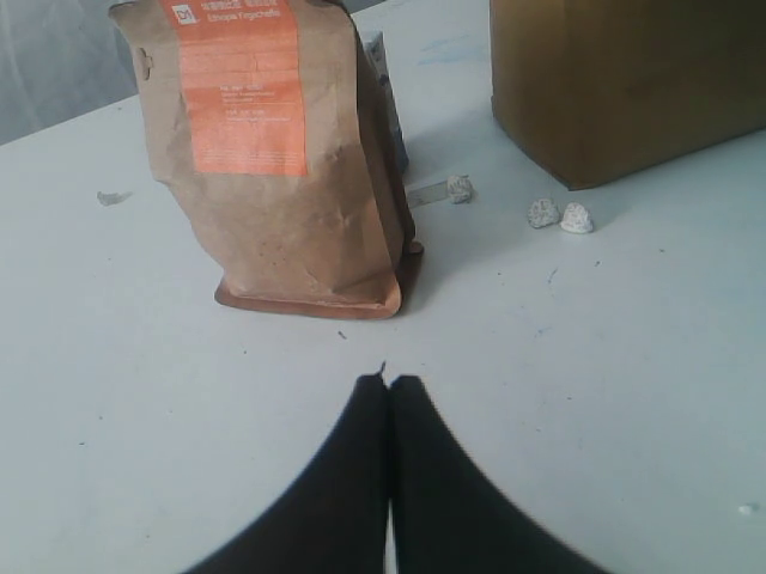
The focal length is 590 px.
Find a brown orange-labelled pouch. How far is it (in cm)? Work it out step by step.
Pixel: (281, 157)
Opposite edges: (166, 184), (387, 125)
Apparent size = √((387 − 166)² + (184 − 125)²) = 229 px
True size ≈ 10.5 cm
Distance = focal length × true size / apparent size = 590 × 10.5 / 229 = 27.1 cm
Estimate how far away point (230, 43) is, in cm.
23.8
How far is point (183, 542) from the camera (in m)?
0.25
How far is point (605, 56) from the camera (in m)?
0.32
